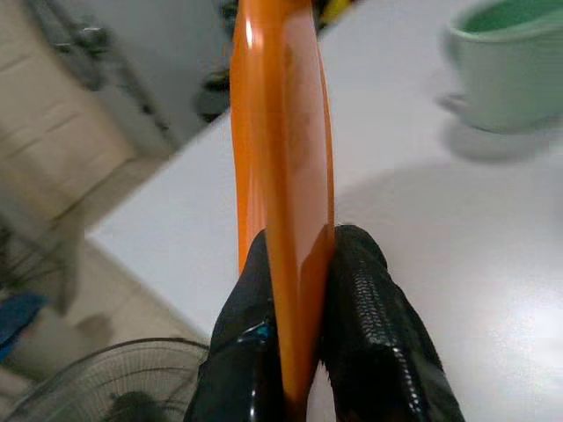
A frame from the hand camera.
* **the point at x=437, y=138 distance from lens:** 32 cm.
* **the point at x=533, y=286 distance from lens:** 20 cm.
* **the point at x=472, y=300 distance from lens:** 21 cm.
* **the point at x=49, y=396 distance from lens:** 54 cm.
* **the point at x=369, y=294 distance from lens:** 6 cm.
